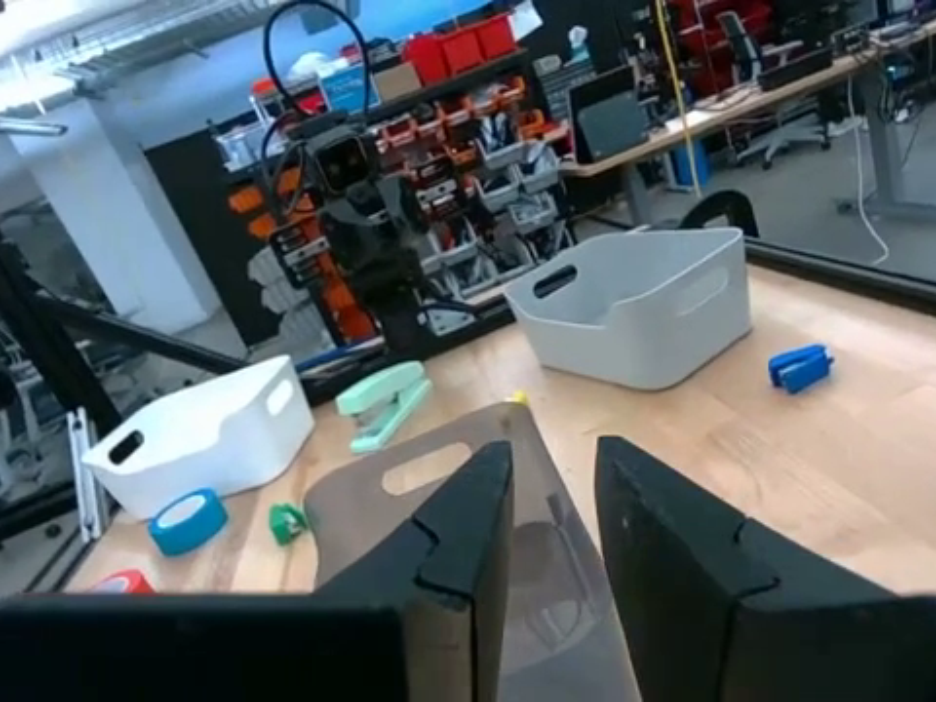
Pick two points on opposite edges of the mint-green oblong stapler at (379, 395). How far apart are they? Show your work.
Actual size ~ 5.6 cm
Edge pixels: (369, 376), (397, 427)
Size in the image = sqrt((397 - 369)**2 + (427 - 376)**2) = 58 px
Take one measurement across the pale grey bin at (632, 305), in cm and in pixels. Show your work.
Actual size ~ 19.9 cm
Edge pixels: (517, 320), (747, 303)
Size in the image = sqrt((747 - 517)**2 + (320 - 303)**2) = 231 px
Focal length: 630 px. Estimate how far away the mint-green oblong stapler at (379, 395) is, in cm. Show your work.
Distance = focal length * actual size / size in the image = 630 * 5.6 / 58 = 60.8 cm
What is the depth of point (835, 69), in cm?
245.7
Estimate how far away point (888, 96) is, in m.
2.670
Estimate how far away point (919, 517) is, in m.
0.291
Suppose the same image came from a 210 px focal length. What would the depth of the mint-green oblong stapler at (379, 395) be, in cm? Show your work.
Distance = focal length * actual size / size in the image = 210 * 5.6 / 58 = 20.3 cm
